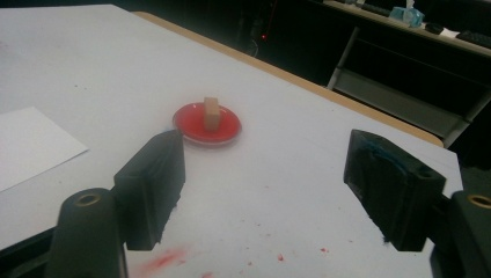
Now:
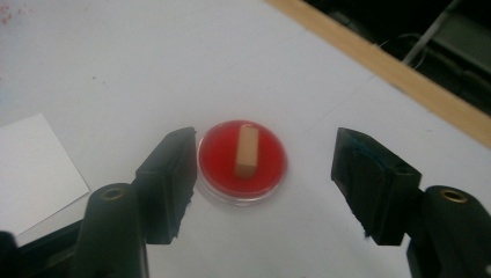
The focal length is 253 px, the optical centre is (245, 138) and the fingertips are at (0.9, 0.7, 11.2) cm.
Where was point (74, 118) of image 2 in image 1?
[64, 109]
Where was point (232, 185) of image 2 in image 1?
[203, 135]
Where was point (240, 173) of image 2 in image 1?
[208, 124]
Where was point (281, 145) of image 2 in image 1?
[236, 116]
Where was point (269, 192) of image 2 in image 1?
[230, 140]
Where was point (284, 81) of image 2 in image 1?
[229, 85]
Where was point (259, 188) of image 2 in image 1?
[224, 136]
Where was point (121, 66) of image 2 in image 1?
[97, 79]
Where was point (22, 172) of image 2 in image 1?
[23, 141]
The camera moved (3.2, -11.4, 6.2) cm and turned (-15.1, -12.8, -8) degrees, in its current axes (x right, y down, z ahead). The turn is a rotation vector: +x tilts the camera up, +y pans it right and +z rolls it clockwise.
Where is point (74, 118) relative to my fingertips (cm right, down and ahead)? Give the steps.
Same point in image 1: (64, 109)
Lens distortion: small
With the camera's turn undone = (64, 109) rotated by (15.1, 12.8, 8) degrees = (139, 25)
Disparity in y = 25 - 118 = -93 px
Pixels from centre = 25 - 138 = -113 px
Depth = (focal length × move down - pixels from centre × move ahead) / disparity = (253 × (-11.4) - (-113) × 6.2) / (-93) = (-2884.2 - (-700.6)) / (-93) = -2183.6 / (-93) = 23.5 cm
Right of the camera = (x - centre x) × depth / focal length = (74 - 245) × 23.5 / 253 = -15.9 cm
Down from the camera = (y - centre y) × depth / focal length = (118 - 138) × 23.5 / 253 = -1.9 cm
Offset = (right, down, depth) - fingertips = (-15.9, -1.9, 23.5) - (0.9, 0.7, 11.2) = (-16.8, -2.6, 12.3) cm
Would closing now pinch that exact spot? no
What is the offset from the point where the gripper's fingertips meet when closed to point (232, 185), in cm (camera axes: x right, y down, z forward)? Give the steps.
Same point in image 1: (203, 135)
Lens distortion: small
With the camera's turn undone = (203, 135) rotated by (15.1, 12.8, 8) degrees = (265, 65)
Disparity in y = 65 - 185 = -120 px
Pixels from centre = 65 - 138 = -73 px
Depth = (focal length × move down - pixels from centre × move ahead) / disparity = (253 × (-11.4) - (-73) × 6.2) / (-120) = (-2884.2 - (-452.6)) / (-120) = -2431.6 / (-120) = 20.3 cm
Right of the camera = (x - centre x) × depth / focal length = (232 - 245) × 20.3 / 253 = -1.0 cm
Down from the camera = (y - centre y) × depth / focal length = (185 - 138) × 20.3 / 253 = 3.8 cm
Offset = (right, down, depth) - fingertips = (-1.0, 3.8, 20.3) - (0.9, 0.7, 11.2) = (-1.9, 3.1, 9.1) cm
Would closing now pinch that exact spot? no
